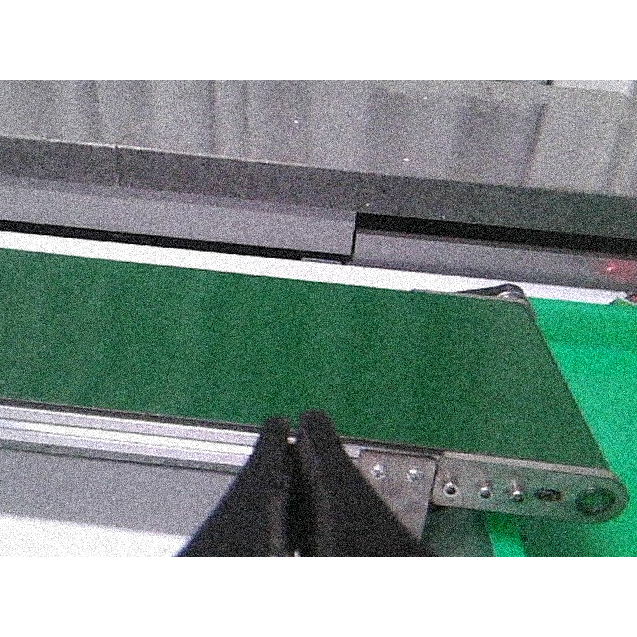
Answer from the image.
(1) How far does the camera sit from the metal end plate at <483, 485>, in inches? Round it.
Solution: 11 inches
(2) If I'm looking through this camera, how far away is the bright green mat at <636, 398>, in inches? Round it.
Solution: 18 inches
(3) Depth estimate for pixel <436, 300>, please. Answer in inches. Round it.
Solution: 16 inches
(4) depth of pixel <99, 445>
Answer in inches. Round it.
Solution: 11 inches
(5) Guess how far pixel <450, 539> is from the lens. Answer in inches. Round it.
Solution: 13 inches
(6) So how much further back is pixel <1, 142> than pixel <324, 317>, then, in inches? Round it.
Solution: 7 inches
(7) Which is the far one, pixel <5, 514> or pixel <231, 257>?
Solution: pixel <231, 257>
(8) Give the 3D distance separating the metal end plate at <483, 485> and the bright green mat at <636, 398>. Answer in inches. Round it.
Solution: 9 inches
